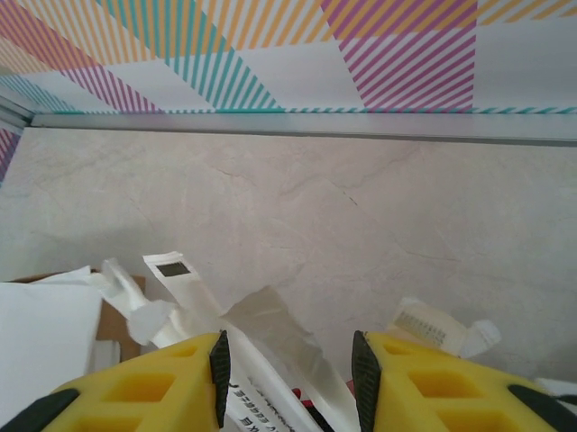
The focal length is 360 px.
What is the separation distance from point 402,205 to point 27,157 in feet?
1.847

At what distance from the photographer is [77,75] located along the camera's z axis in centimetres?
40.8

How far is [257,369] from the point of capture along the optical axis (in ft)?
0.389

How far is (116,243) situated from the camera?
1.318 feet

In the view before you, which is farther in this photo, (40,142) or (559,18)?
(40,142)

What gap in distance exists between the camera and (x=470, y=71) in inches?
9.50

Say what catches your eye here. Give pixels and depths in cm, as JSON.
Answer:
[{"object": "wrapped straws", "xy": [263, 371], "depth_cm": 12.0}]

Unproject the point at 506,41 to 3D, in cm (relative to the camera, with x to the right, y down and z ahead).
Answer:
(13.2, -10.5, 20.9)

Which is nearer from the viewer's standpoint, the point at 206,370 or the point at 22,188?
the point at 206,370

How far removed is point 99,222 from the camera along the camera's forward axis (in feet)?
1.394

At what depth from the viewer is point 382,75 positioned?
26.9 cm

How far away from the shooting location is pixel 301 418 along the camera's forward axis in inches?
5.28

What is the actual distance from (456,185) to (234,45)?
20.2 cm

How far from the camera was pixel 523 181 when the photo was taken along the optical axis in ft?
0.791

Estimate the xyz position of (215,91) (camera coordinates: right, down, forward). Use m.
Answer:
(-0.070, -0.130, 0.363)

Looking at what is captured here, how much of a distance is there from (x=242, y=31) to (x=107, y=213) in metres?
0.277

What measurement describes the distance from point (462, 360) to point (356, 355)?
0.98 inches

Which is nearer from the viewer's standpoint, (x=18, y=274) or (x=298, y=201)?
(x=298, y=201)
